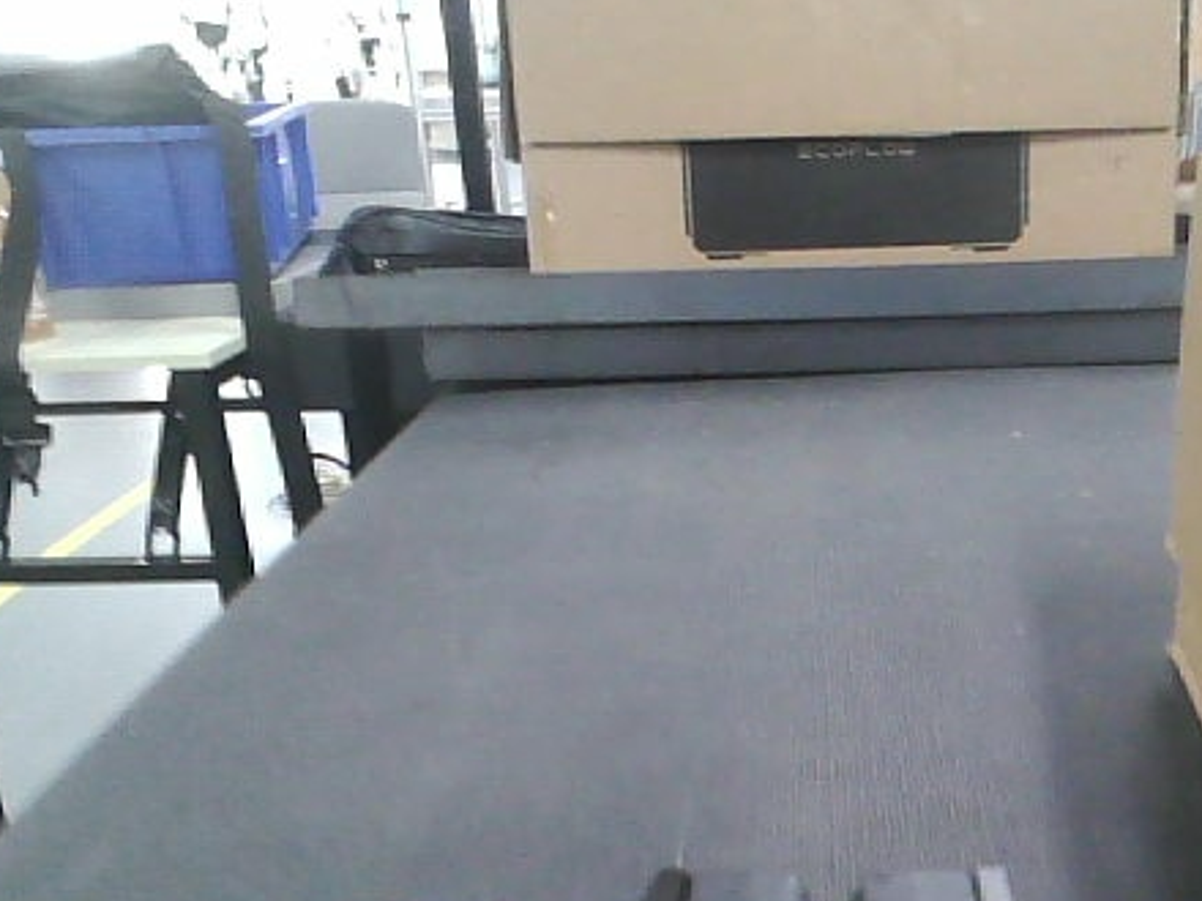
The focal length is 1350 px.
Input: To drag the dark label at (856, 197) toward the centre of the photo, which way should it be pulled, left or right? Return JSON.
Output: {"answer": "left"}
Input: In a horizontally flipped print of this photo, which half, left or right, should you tell a friend to check for the dark label at (856, 197)? Return JSON.
Output: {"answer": "left"}
Input: In a selfie-style mirrored version of this photo, is the blue bin at (151, 192) on the left side? Return JSON.
Output: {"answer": "no"}
